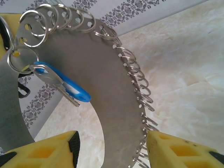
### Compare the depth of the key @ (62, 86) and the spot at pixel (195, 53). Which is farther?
spot at pixel (195, 53)

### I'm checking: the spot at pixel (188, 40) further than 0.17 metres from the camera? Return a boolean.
true

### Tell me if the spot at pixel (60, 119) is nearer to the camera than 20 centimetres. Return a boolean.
false

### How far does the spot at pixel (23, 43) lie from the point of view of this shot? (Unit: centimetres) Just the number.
9.1

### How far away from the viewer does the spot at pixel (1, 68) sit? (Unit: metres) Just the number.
0.085

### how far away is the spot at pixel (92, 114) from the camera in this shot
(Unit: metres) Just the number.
0.416

